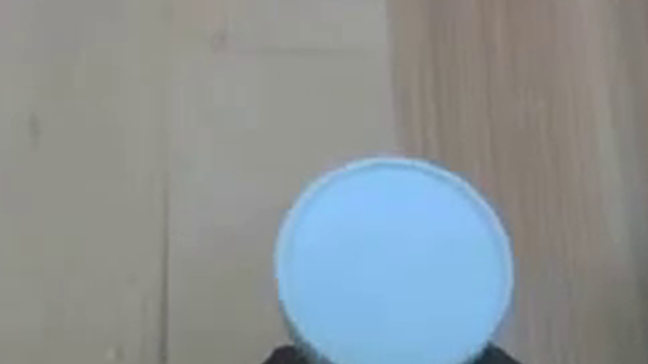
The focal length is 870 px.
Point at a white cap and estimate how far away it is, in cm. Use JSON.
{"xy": [392, 242], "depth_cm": 9.7}
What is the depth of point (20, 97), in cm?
16.3
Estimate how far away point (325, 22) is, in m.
0.174
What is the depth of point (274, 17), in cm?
17.3
